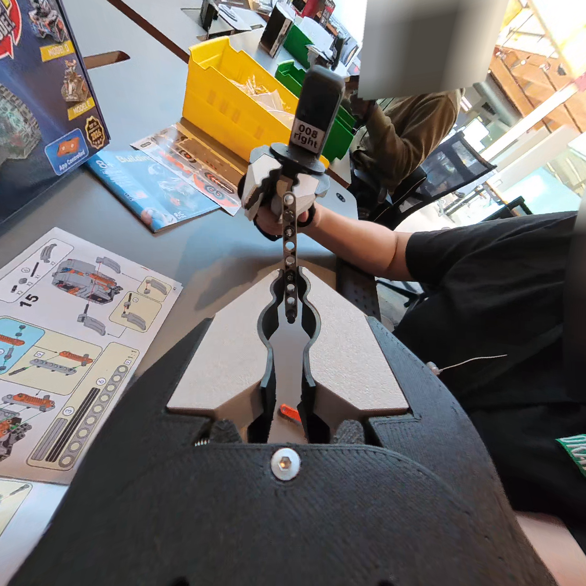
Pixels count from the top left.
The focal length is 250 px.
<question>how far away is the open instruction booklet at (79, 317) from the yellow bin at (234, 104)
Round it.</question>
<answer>Around 16 in.</answer>
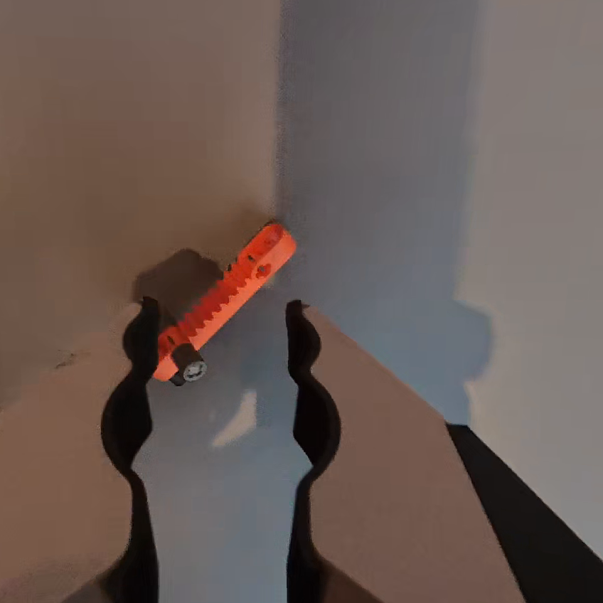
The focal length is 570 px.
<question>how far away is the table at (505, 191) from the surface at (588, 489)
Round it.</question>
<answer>Around 3 in.</answer>
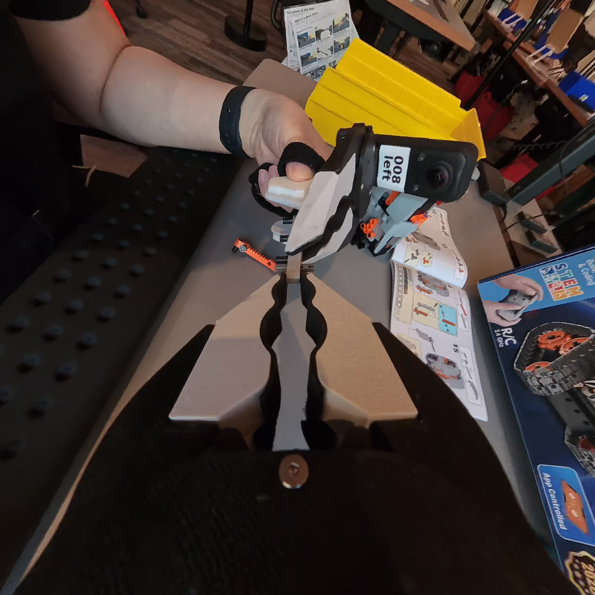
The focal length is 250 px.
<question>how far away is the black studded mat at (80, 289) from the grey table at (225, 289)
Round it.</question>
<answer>Around 4 in.</answer>
